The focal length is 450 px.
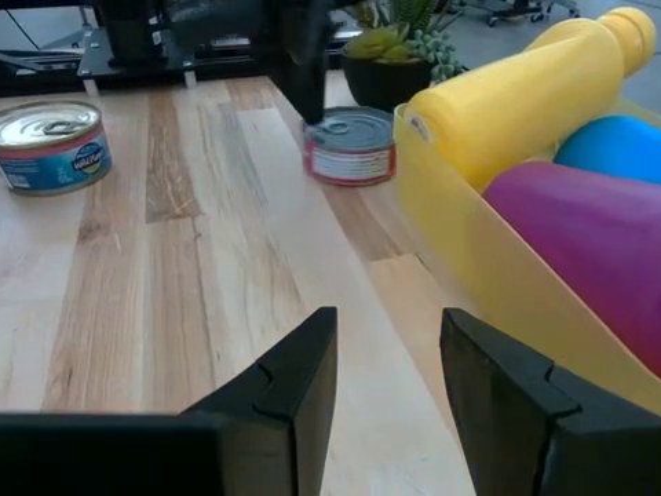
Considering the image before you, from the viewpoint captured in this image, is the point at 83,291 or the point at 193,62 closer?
the point at 83,291

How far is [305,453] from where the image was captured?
2.65 inches

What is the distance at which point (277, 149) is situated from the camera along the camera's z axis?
1.345ft

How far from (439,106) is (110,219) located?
239 mm

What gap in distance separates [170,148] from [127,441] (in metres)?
0.410

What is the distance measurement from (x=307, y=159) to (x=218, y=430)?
35.9 cm

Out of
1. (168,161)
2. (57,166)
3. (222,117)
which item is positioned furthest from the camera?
(222,117)

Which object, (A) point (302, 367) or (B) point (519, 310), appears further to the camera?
(B) point (519, 310)

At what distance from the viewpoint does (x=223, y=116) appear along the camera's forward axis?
46.6cm

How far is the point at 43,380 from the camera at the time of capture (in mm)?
221

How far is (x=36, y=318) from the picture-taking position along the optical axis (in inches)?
9.94

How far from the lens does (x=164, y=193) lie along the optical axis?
353mm

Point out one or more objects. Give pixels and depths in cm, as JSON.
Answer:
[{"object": "red label", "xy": [350, 177], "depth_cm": 35.9}]

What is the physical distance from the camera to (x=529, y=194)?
0.221 m

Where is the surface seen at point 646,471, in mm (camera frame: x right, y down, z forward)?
(31, 22, 42)

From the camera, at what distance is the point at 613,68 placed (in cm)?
28.4

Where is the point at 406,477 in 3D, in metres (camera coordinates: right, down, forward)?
(0.032, 0.095, 0.184)

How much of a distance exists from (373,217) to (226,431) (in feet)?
0.977
